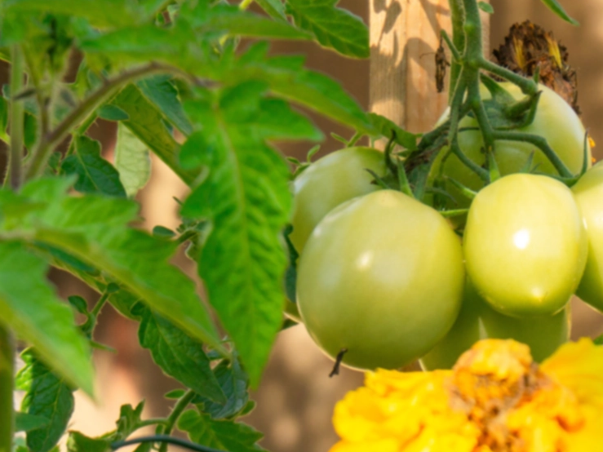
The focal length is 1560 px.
Q1. Camera distance of the tomato cluster @ (498, 253)?
A) 4.0 centimetres
B) 39.4 centimetres
C) 18.4 centimetres
D) 8.6 centimetres
A1. B

Q2. Would the unripe tomato @ (379, 281) be more than 79 centimetres from the camera in this shot?
A) Yes
B) No
A2. B

Q3. the depth at the point at (595, 392)?
A) 58.2 centimetres
B) 36.1 centimetres
A3. B

Q4. Estimate how far from the lens the point at (204, 183) is.
A) 3.4 centimetres
B) 29.9 centimetres
C) 7.0 centimetres
D) 14.5 centimetres
A4. B

Q5. What is the depth value of the point at (350, 273)?
A) 39.4 centimetres
B) 65.4 centimetres
A5. A

Q6. Depth estimate for the point at (389, 227), please.
A) 39.9 centimetres
B) 75.3 centimetres
C) 21.1 centimetres
D) 11.2 centimetres
A6. A

